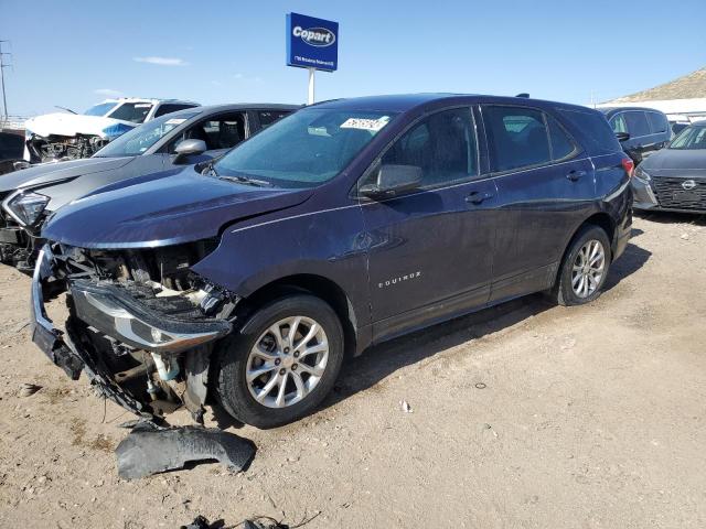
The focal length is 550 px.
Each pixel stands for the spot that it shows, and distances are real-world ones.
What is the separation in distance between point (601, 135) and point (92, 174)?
5.02m

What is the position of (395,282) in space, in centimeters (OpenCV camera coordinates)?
(27, 12, 348)

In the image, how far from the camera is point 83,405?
11.3ft

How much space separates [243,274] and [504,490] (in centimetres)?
169

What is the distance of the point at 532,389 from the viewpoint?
143 inches

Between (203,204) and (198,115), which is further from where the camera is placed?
(198,115)

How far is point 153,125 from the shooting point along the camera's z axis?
666 cm

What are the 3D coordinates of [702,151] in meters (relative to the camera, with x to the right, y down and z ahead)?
(5.66, -1.83, 8.88)

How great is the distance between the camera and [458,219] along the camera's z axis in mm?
3756

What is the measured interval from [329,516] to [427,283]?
1657mm

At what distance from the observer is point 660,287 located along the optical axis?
5734mm

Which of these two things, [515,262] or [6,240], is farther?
[6,240]

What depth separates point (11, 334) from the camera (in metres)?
4.45

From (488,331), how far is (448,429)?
1.57 metres

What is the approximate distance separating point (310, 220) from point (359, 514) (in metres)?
1.54

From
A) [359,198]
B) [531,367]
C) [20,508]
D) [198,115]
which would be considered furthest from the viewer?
[198,115]

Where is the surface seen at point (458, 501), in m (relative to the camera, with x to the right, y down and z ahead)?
(0.50, 1.13, 2.62)

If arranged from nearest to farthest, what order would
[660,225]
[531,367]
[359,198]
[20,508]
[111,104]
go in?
[20,508] → [359,198] → [531,367] → [660,225] → [111,104]

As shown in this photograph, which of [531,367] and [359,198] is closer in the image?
[359,198]

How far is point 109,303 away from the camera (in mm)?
2766

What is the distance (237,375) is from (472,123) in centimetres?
244

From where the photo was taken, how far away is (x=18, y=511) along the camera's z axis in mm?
2545

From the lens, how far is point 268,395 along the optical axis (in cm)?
313
